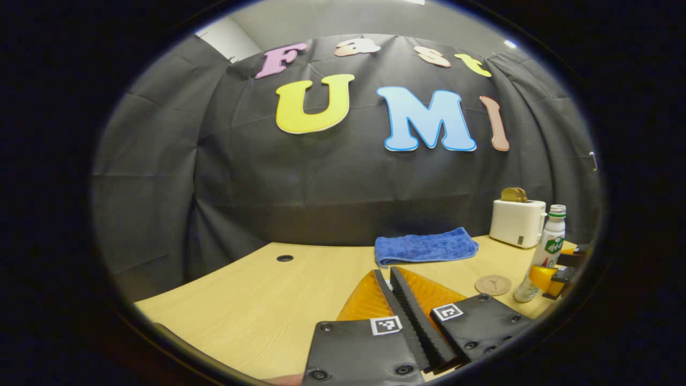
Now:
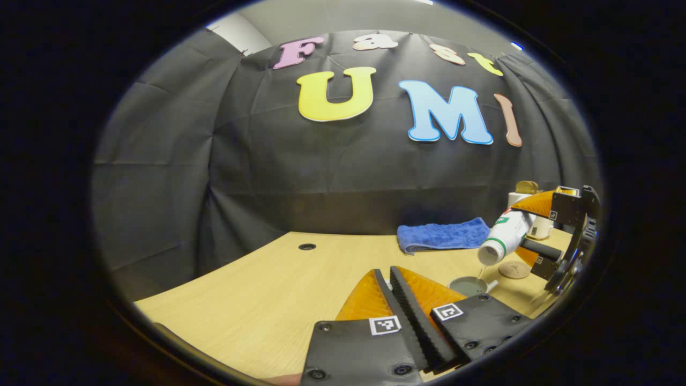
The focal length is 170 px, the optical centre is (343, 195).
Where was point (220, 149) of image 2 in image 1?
[204, 161]
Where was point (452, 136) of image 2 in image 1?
[431, 144]
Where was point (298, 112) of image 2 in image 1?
[276, 124]
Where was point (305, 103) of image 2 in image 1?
[282, 114]
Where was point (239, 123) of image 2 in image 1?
[221, 135]
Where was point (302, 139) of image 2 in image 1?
[279, 152]
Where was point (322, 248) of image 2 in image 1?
[299, 260]
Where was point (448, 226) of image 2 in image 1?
[428, 237]
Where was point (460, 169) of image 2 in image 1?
[440, 178]
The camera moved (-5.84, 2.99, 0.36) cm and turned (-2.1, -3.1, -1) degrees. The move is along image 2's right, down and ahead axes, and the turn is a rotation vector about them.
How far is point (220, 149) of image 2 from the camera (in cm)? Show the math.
In image 1: (204, 161)
Lens distortion: too large to triangulate
Depth: about 71.6 cm
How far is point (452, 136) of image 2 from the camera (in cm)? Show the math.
In image 1: (431, 144)
Lens distortion: too large to triangulate
Depth: about 57.6 cm
